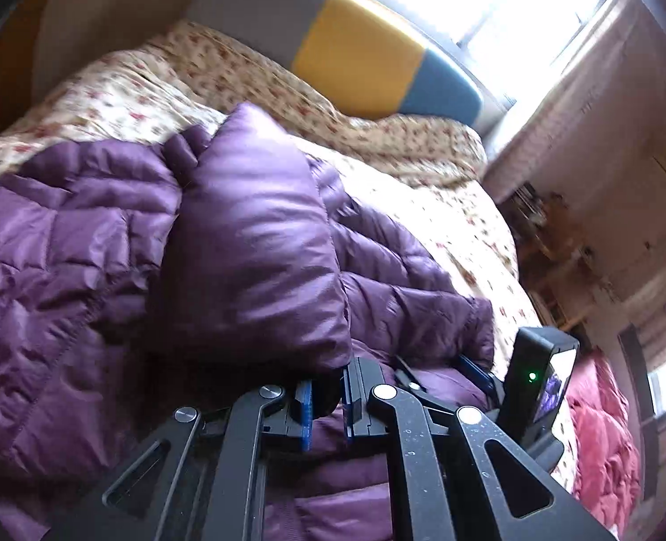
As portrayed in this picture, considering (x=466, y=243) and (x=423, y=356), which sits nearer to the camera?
(x=423, y=356)

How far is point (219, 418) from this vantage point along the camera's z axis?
0.228 ft

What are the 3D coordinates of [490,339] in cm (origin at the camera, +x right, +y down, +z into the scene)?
(17.7, 7.7, 26.5)

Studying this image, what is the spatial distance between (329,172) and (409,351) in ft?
0.605

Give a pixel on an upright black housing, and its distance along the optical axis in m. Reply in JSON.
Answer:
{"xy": [538, 375], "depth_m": 0.114}

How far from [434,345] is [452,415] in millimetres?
190

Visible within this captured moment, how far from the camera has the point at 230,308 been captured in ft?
0.269

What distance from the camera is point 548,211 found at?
1514 mm

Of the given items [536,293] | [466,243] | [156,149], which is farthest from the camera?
[536,293]

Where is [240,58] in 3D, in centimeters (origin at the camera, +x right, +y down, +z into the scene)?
(-24.0, -55.7, 53.0)

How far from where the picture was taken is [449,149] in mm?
892

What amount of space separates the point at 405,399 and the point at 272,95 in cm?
77.0

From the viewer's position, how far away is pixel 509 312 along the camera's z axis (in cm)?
42.8

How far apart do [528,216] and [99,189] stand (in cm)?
182.7

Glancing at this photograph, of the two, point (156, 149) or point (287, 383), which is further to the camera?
point (156, 149)

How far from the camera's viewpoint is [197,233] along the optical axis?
85 mm

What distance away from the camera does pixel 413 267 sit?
0.889 feet

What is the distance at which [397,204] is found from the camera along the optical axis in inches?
21.38
